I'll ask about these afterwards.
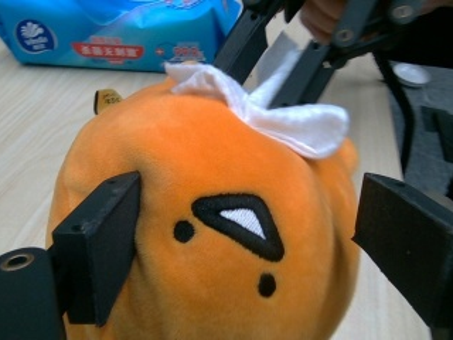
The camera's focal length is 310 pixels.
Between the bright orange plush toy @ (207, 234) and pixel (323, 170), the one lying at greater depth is pixel (323, 170).
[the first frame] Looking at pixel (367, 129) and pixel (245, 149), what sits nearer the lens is pixel (245, 149).
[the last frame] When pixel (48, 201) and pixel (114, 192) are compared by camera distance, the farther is pixel (48, 201).
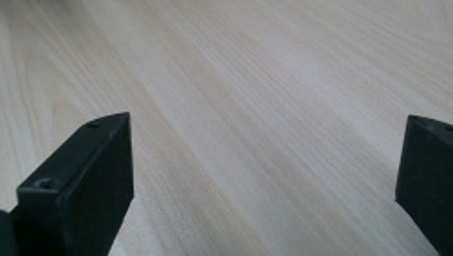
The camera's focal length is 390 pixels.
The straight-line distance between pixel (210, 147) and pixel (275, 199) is 3.4 cm.
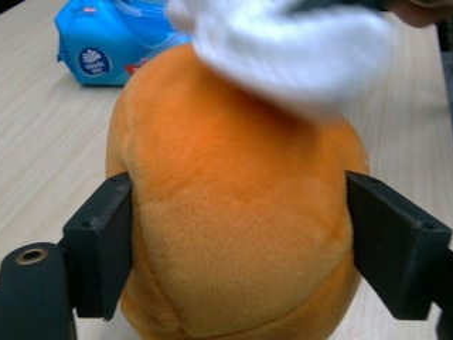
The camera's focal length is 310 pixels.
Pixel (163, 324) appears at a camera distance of 7.9 cm.
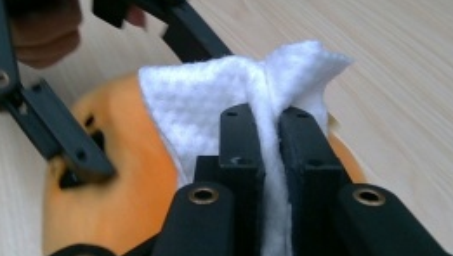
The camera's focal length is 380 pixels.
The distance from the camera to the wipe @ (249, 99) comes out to 10.9 cm.
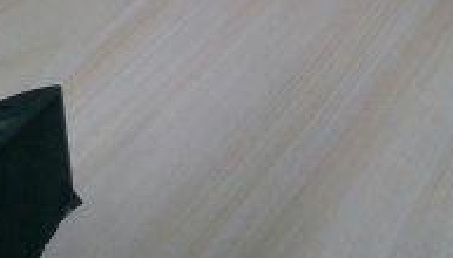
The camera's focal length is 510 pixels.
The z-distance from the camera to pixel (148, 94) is 16.9 cm.
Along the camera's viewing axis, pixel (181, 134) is 16.1 cm out.
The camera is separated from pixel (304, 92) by 17.1 cm.
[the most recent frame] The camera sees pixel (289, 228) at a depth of 14.4 cm.
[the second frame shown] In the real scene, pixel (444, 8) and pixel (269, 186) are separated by 13.2 cm, point to point.
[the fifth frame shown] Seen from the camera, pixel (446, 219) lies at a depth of 14.6 cm.
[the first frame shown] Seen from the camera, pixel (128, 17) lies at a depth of 24.3 cm.
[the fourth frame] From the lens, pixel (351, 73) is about 30.1 cm away.
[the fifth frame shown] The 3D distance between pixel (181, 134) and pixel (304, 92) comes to 4.4 cm.
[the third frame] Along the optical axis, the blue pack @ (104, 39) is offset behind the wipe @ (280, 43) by 20.3 cm.
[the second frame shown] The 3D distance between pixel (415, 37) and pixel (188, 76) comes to 10.9 cm.
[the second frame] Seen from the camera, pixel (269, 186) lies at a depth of 14.7 cm.
